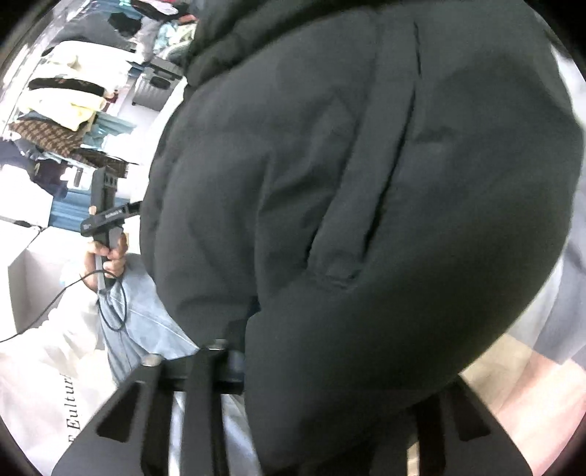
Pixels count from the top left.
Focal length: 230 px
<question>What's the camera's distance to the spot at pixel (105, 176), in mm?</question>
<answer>255 mm</answer>
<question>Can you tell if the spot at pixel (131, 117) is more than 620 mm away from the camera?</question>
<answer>yes</answer>
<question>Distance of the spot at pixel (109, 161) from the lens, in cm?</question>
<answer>99.5 cm</answer>
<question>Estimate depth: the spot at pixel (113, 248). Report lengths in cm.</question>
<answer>28.9 cm</answer>
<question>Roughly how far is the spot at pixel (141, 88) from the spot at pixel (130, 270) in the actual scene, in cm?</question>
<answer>191.7 cm</answer>
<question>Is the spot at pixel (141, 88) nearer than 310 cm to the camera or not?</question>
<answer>yes</answer>
